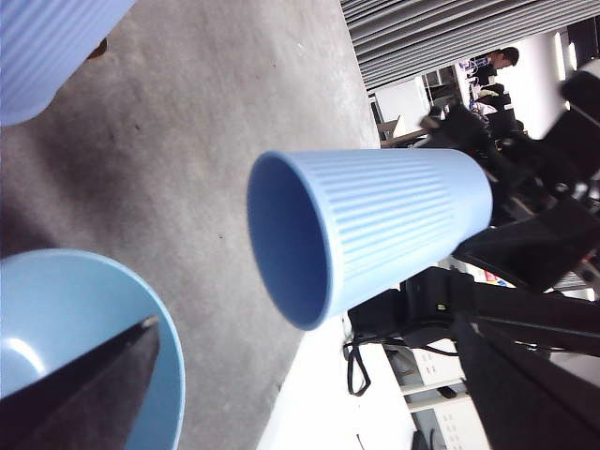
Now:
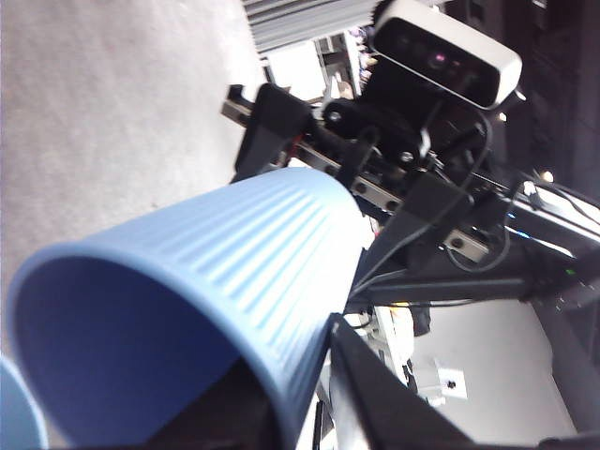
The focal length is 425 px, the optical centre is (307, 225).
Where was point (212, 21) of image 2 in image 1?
[325, 58]
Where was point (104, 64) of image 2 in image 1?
[236, 95]
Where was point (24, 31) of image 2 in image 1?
[179, 68]
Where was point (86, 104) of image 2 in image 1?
[221, 127]
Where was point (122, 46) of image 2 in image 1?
[250, 80]
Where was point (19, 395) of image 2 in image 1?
[168, 334]
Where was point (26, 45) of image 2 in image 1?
[180, 79]
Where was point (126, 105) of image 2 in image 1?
[251, 129]
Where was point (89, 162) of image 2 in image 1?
[221, 174]
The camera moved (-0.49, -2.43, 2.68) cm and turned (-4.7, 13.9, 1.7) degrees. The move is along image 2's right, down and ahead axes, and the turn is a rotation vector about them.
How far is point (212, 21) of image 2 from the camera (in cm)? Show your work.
Match in image 1: (325, 58)
Lens distortion: small
Without the rotation = (325, 58) rotated by (4.7, -13.9, -1.7) degrees = (214, 13)
Shift in y = 13 - 21 = -8 px, too small to triangulate
Depth ≈ 58.6 cm
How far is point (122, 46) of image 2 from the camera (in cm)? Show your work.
Match in image 1: (250, 80)
Lens distortion: small
Without the rotation = (250, 80) rotated by (4.7, -13.9, -1.7) degrees = (130, 32)
Shift in y = 32 - 46 = -14 px
Pixels from centre = 32 - 225 = -193 px
Depth = (focal length · move down - pixels from centre · move ahead) / shift = (425 · (-2.43) - (-193) · 2.68) / (-14) = (-1032.75 - (-517.24)) / (-14) = -515.51 / (-14) = 36.8 cm
